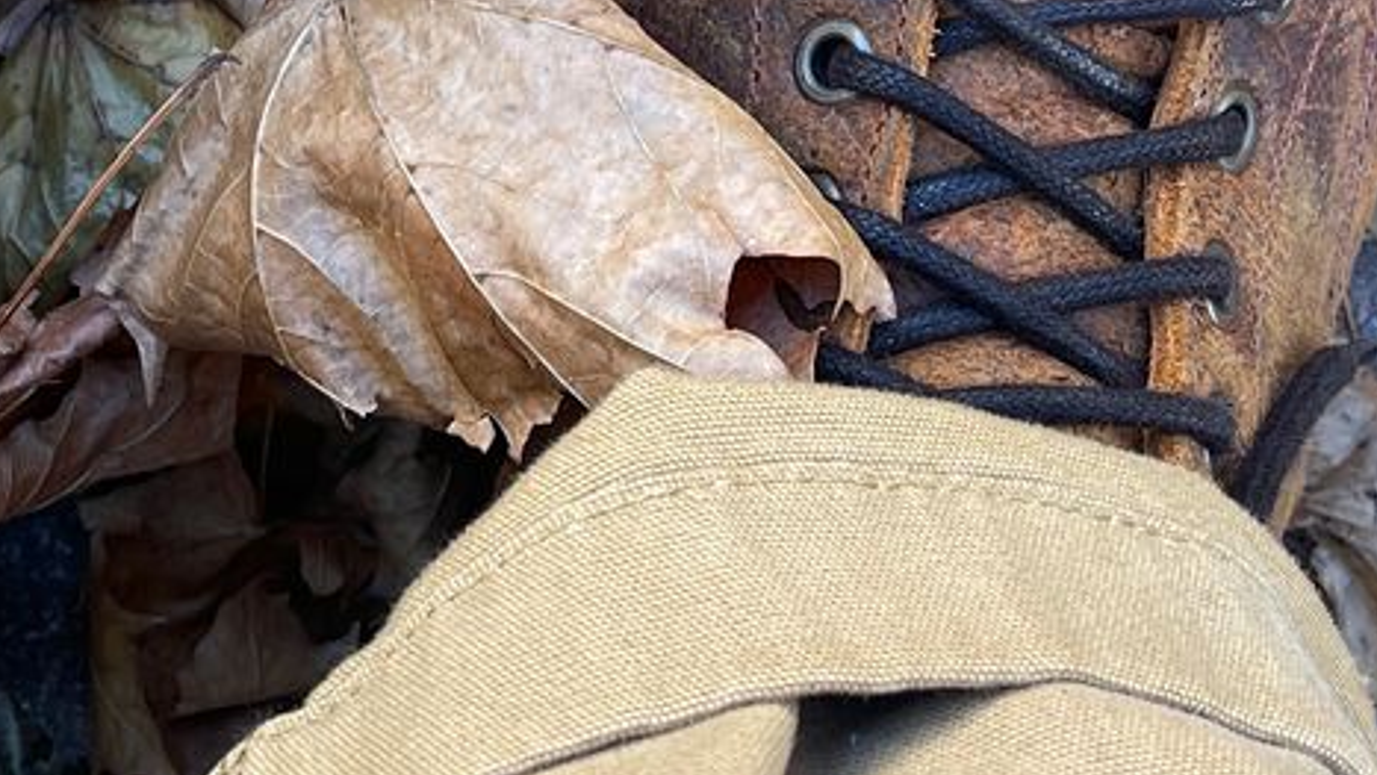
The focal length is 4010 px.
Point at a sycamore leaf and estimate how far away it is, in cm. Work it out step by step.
Location: (476, 184)
Edges: (172, 137), (871, 269)
Size in the image = sqrt((871 - 172)**2 + (269 - 137)**2) = 711 px
Physical size ~ 8.8 cm
Distance = focal length * physical size / size in the image = 4010 * 8.8 / 711 = 49.6 cm
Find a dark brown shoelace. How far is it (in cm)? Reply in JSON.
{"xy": [1045, 163], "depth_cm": 52.7}
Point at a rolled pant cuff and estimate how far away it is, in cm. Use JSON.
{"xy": [706, 632], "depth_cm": 40.7}
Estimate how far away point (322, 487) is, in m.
0.57
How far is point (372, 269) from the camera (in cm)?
49.6
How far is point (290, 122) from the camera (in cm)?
50.4
